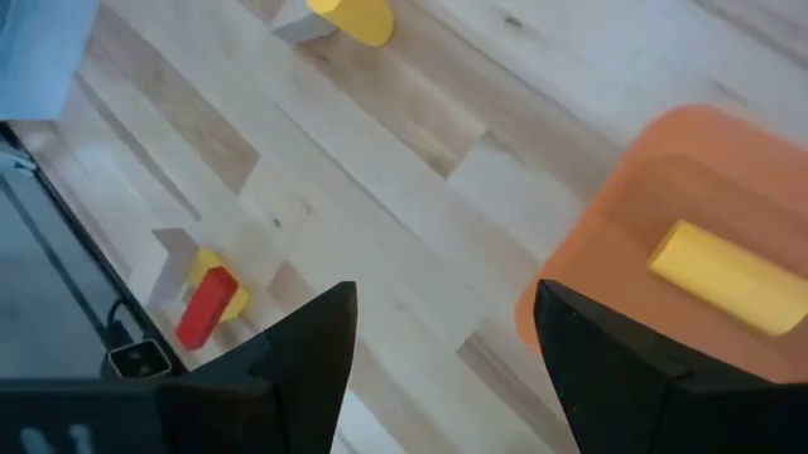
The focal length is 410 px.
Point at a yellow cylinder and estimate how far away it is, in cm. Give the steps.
Location: (713, 269)
Opposite edges: (718, 306), (746, 251)
Size in pixels = sqrt((746 - 718)**2 + (306 - 251)**2) = 62 px
True size ~ 3.0 cm
Depth = focal length * true size / size in pixels = 410 * 3.0 / 62 = 19.8 cm
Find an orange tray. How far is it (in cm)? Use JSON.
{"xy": [708, 172], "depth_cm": 21.5}
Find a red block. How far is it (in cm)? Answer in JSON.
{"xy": [217, 288], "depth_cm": 32.4}
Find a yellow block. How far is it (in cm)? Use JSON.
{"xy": [351, 23], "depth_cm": 25.7}
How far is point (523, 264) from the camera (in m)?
0.26
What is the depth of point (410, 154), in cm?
28.9
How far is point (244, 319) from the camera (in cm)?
37.4
